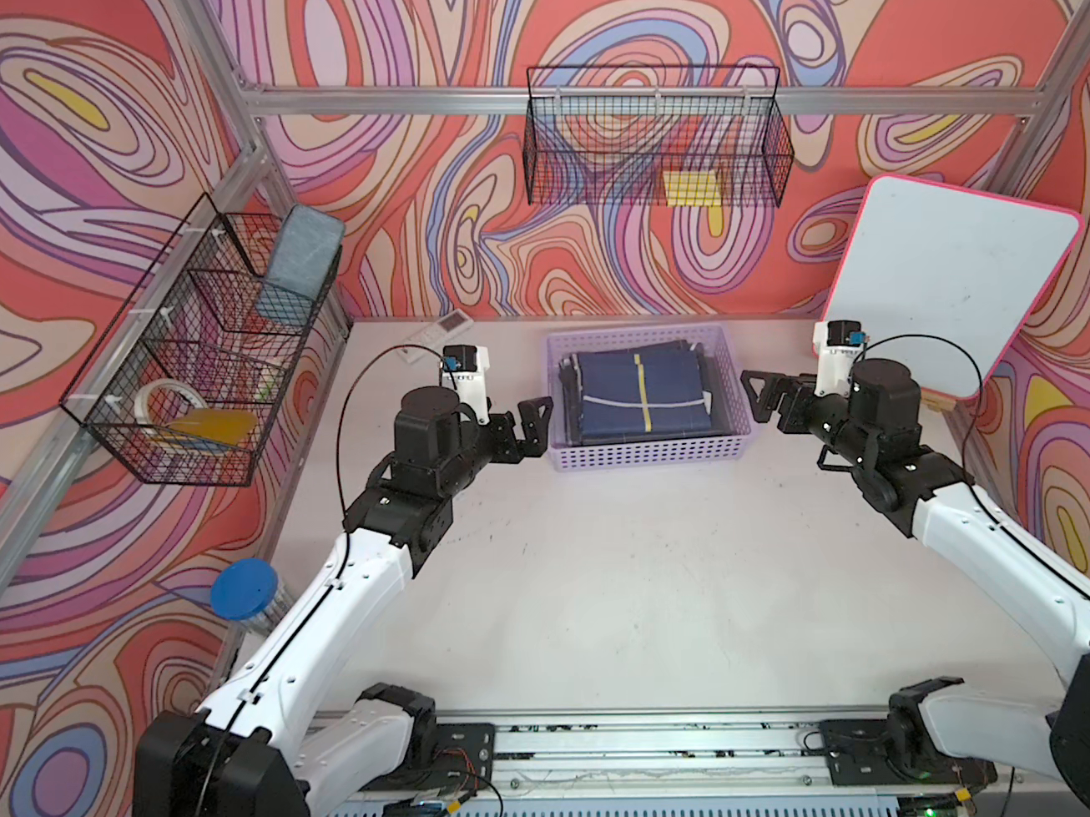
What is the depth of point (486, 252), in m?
1.149
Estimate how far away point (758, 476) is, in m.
1.003
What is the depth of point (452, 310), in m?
1.237
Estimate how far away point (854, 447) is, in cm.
67.0
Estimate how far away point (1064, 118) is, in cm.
89.8
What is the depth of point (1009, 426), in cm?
102.2
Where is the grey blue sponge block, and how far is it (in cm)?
(308, 244), 82.2 cm
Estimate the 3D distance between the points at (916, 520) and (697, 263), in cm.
70.3
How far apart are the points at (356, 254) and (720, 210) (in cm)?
67.5
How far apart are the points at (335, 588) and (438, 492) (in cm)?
13.3
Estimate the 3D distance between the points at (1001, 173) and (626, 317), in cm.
69.1
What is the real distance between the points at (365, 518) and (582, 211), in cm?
70.0
